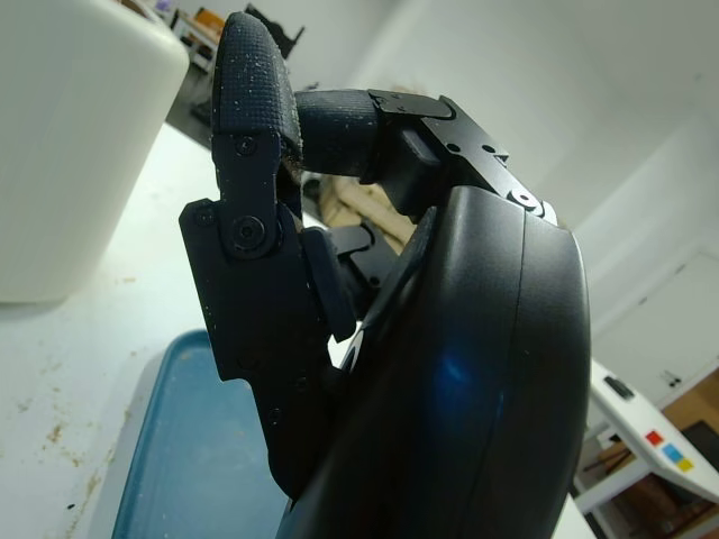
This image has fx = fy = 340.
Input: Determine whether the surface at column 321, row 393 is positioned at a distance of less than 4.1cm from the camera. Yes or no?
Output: No.
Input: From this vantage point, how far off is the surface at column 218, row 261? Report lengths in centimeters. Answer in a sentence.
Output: The surface at column 218, row 261 has a depth from the camera of 7.4cm.
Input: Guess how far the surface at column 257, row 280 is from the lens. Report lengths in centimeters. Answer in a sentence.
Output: The estimated depth of the surface at column 257, row 280 from the camera is 7.4cm.
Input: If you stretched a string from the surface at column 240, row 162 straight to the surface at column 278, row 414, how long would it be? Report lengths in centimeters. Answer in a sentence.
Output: distance from the surface at column 240, row 162 to the surface at column 278, row 414 is roughly 5.6cm
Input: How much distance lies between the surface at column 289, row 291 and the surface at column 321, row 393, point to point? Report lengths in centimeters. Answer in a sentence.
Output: The direct distance between the surface at column 289, row 291 and the surface at column 321, row 393 works out to 2.4cm.
